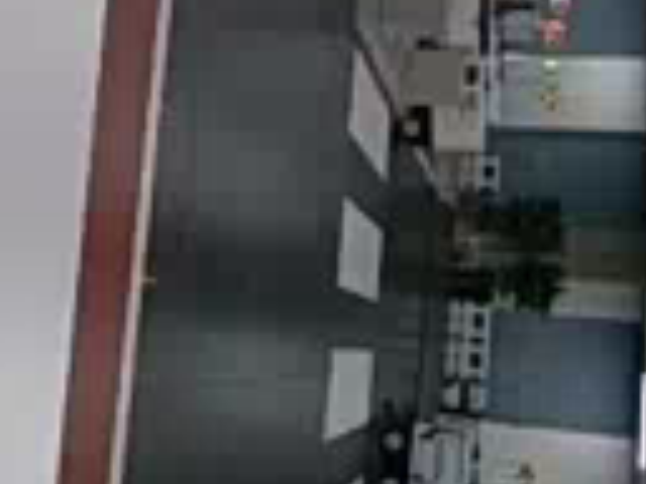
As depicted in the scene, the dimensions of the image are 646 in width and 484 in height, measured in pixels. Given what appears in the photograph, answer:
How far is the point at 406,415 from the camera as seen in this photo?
10.69m

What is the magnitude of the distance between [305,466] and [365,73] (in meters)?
2.72

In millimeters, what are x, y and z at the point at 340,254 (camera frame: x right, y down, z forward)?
(77, 70, 6860)

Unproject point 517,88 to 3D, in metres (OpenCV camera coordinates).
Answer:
(1.659, -1.376, 10.111)

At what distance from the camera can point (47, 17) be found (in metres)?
0.55

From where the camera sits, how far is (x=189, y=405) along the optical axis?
3.91 m

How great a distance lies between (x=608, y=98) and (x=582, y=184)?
32.74 inches

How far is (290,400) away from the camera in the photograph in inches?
222.40

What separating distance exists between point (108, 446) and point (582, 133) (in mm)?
7837

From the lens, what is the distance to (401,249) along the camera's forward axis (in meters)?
10.01

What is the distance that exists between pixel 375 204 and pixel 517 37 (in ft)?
8.97

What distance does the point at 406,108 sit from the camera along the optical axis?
350.93 inches

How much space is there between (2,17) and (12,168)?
7.6 cm

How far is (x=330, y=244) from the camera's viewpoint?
644.2 centimetres

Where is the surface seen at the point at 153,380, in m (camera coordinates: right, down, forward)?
(-0.547, 0.443, 3.502)

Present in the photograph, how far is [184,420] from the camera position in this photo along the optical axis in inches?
152.69

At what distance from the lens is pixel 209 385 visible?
4143 millimetres
